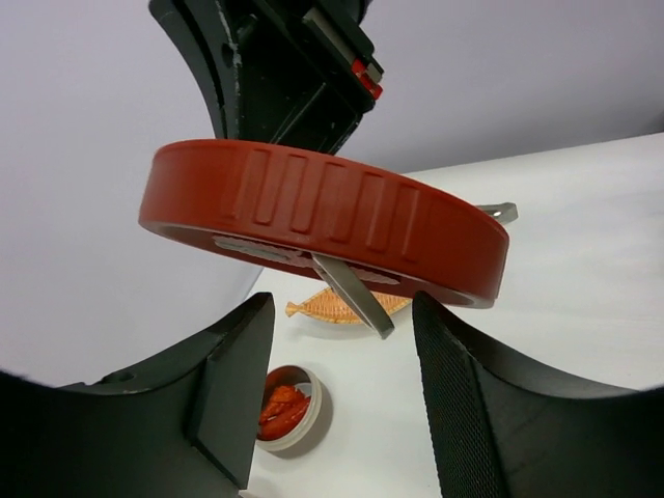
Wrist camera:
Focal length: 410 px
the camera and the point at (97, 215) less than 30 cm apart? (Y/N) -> N
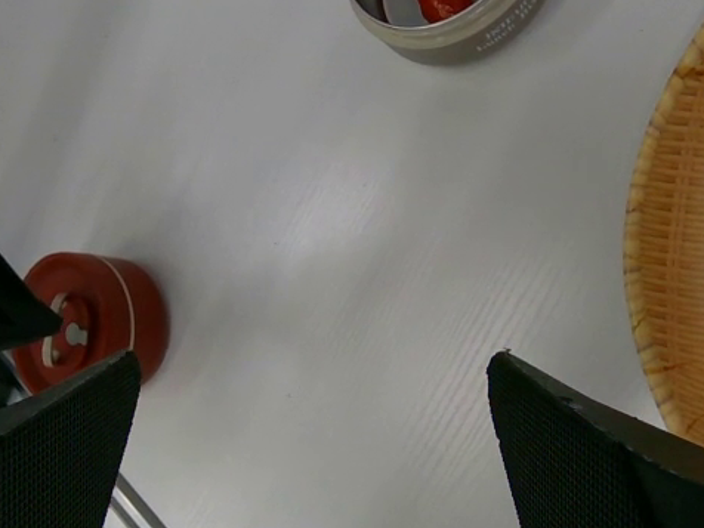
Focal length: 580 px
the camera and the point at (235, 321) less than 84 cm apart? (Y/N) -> Y
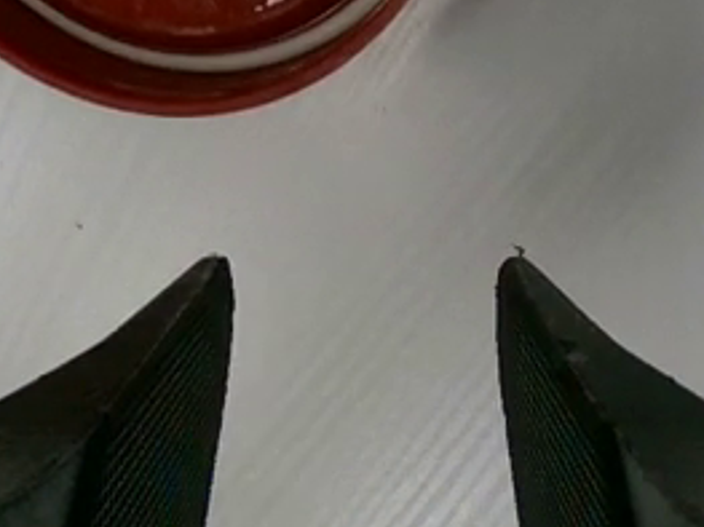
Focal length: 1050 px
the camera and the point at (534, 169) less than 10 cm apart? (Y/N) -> N
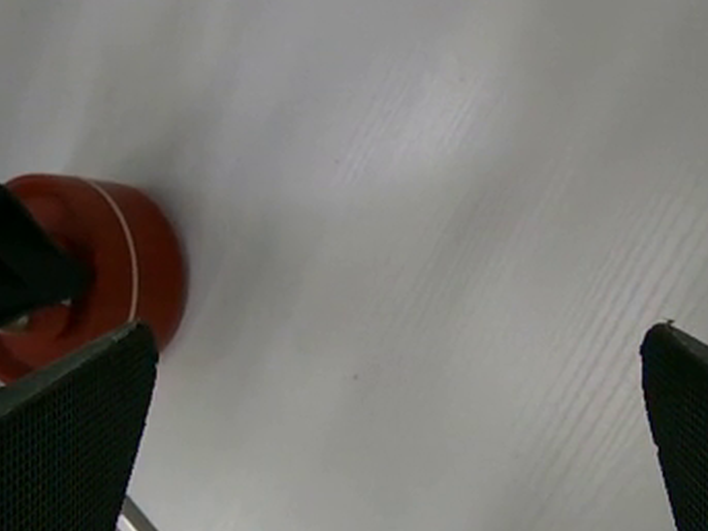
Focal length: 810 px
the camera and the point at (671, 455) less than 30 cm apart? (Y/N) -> Y
